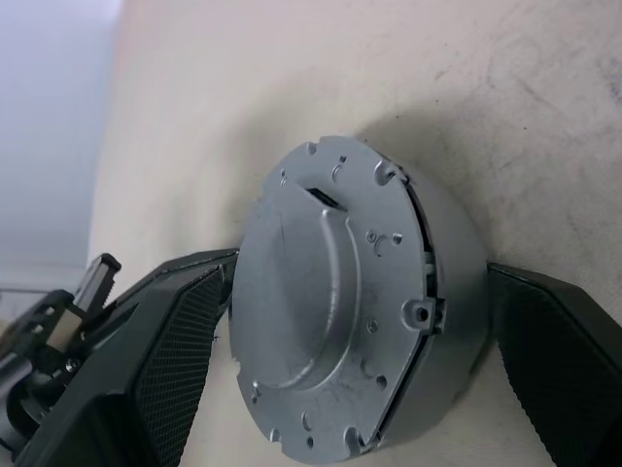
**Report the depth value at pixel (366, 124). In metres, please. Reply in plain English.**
Pixel (366, 124) appears at a camera distance of 0.14 m.

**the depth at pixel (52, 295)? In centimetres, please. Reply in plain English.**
Pixel (52, 295) is at a depth of 16 cm.

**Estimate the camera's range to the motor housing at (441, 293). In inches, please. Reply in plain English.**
The motor housing at (441, 293) is at a depth of 3 in.

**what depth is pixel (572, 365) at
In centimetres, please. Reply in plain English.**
Along the camera's viewing axis, pixel (572, 365) is 7 cm out.

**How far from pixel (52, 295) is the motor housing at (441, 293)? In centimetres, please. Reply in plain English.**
distance from the motor housing at (441, 293) to pixel (52, 295) is roughly 16 cm

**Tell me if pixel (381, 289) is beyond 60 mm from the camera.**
yep

